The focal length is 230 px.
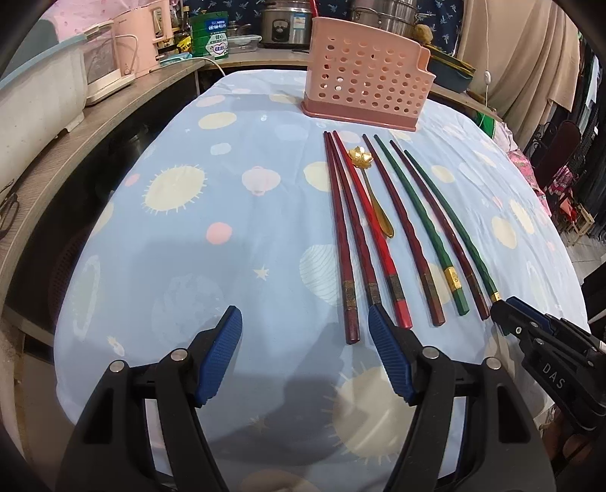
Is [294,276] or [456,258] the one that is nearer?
[294,276]

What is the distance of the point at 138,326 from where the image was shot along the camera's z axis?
11.7cm

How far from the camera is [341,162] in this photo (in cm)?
22.7

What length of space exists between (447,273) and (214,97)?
0.405 m

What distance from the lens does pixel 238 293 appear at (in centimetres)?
13.9

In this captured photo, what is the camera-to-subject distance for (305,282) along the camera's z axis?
148 mm

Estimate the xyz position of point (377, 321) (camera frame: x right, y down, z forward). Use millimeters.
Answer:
(36, 37, 105)

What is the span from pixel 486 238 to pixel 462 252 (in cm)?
6.0

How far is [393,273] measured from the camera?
155 millimetres

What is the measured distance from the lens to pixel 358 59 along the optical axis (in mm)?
217

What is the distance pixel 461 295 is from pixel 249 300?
0.504ft

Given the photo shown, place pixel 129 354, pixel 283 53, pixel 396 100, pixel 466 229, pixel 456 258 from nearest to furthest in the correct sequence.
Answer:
pixel 129 354 → pixel 456 258 → pixel 466 229 → pixel 396 100 → pixel 283 53

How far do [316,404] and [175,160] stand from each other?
0.252m

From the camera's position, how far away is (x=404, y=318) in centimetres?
13.5

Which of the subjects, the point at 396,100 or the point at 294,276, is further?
the point at 396,100

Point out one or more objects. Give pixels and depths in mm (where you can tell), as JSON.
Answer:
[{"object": "wooden shelf", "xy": [94, 125]}, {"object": "gold flower-headed spoon", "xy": [369, 181], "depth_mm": 215}, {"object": "pink perforated utensil holder", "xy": [369, 87], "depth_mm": 250}, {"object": "blue patterned tablecloth", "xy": [235, 242], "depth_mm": 160}]

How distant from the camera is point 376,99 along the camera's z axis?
265 millimetres

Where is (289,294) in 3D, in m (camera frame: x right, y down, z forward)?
(-0.008, 0.030, 0.142)
